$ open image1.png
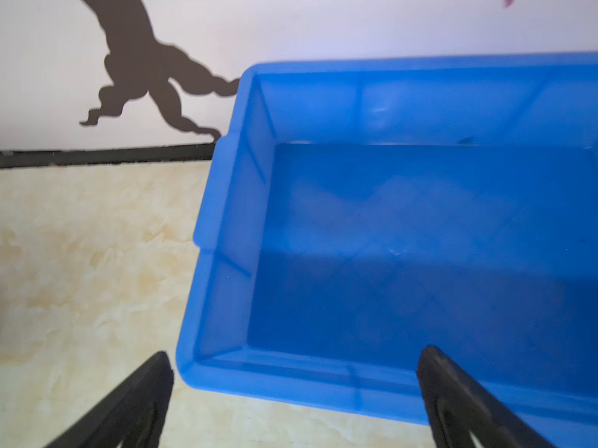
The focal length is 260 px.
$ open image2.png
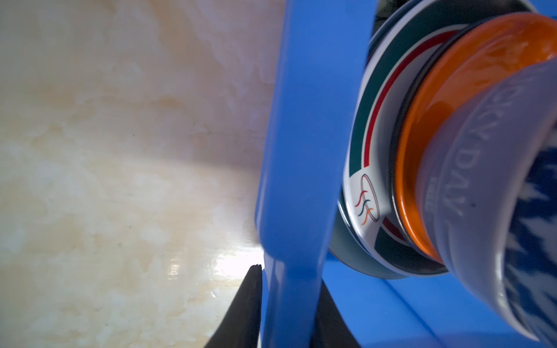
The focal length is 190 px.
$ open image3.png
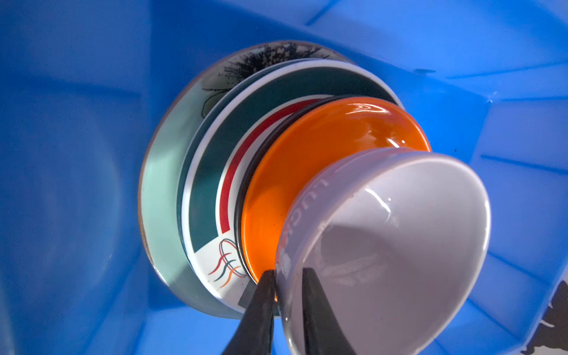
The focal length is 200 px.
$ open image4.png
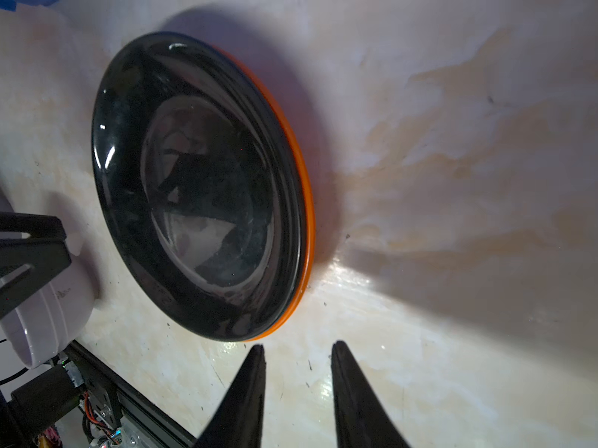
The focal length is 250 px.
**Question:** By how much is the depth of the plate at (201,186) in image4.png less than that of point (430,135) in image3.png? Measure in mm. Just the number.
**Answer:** 83

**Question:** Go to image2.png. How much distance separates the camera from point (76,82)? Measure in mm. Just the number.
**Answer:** 110

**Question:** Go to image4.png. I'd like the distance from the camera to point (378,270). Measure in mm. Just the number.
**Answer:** 112

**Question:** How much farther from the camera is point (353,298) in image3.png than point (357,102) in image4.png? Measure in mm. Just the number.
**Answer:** 36

